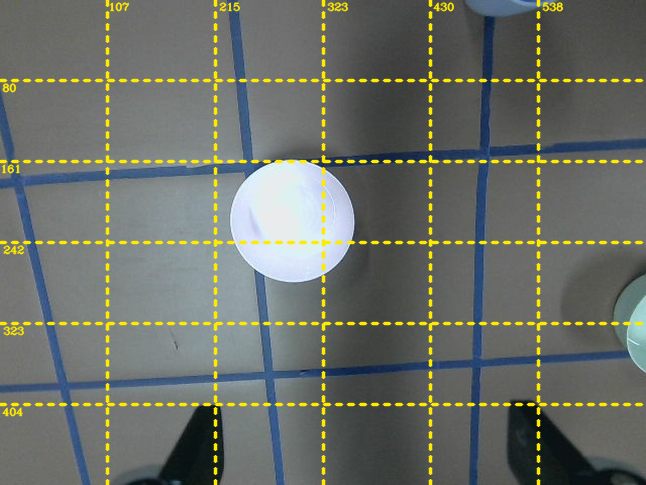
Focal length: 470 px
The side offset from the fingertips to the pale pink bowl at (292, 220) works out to 4.9 cm left.
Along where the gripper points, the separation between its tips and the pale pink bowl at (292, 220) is 34.1 cm.
